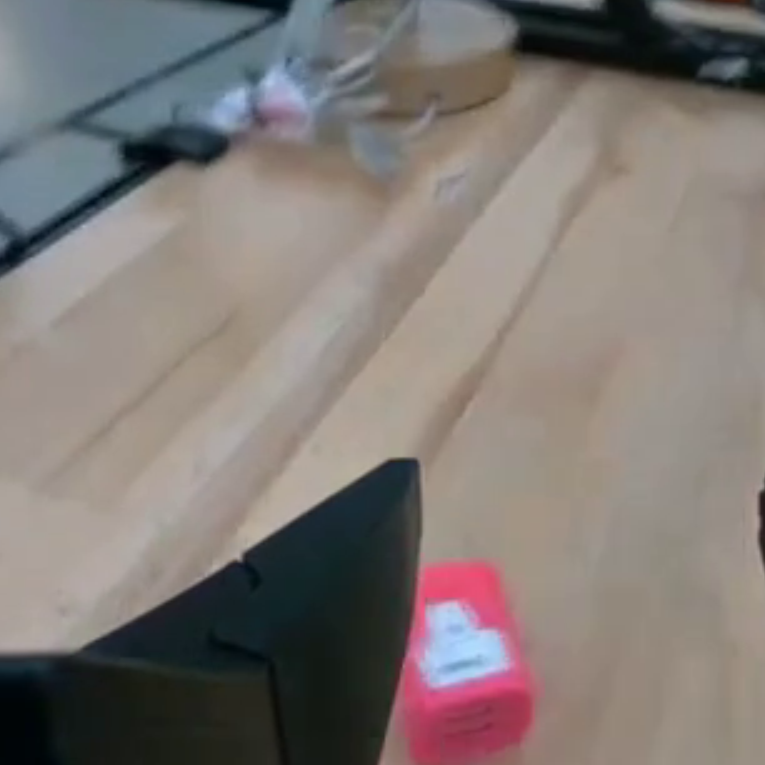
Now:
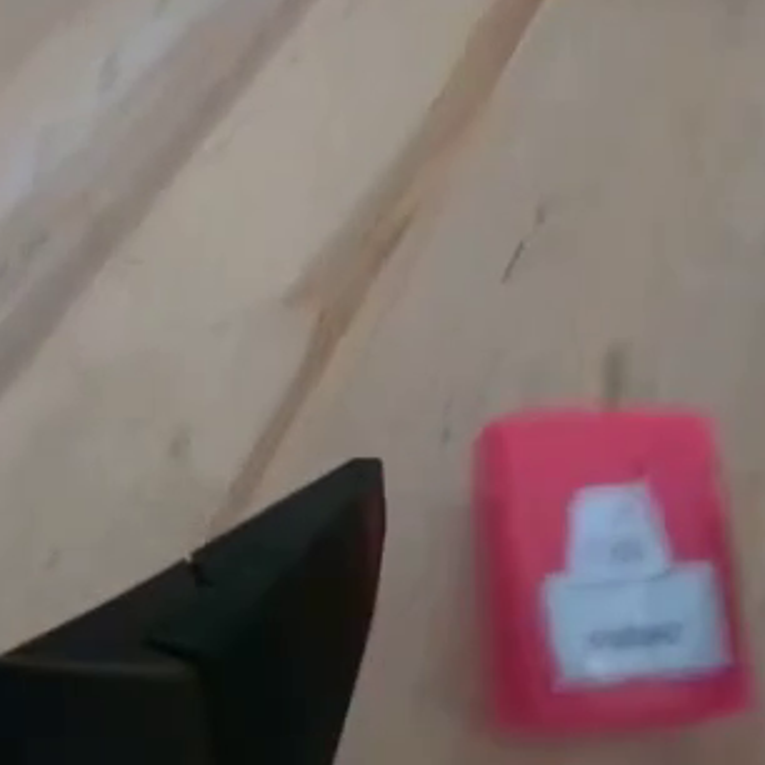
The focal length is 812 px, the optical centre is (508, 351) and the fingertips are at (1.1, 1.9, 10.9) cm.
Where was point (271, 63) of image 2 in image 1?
[298, 456]
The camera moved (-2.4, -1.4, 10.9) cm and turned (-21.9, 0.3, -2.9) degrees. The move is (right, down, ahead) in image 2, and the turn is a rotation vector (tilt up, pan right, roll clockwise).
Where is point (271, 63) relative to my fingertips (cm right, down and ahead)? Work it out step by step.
In image 1: (298, 456)
Lens distortion: small
Without the rotation = (298, 456) rotated by (21.9, -0.3, 2.9) degrees = (291, 129)
Parallax in y = 129 - 63 = 66 px
Pixels from centre = 129 - 351 = -222 px
Depth = (focal length * move down - pixels from centre * move ahead) / parallax = (812 * (-1.4) - (-222) * 10.9) / 66 = (-1136.8 - (-2419.8)) / 66 = 1283 / 66 = 19.4 cm
Right of the camera = (x - centre x) * depth / focal length = (271 - 508) * 19.4 / 812 = -5.7 cm
Down from the camera = (y - centre y) * depth / focal length = (63 - 351) * 19.4 / 812 = -6.9 cm
Offset = (right, down, depth) - fingertips = (-5.7, -6.9, 19.4) - (1.1, 1.9, 10.9) = (-6.8, -8.8, 8.5) cm
Between the fingers? no
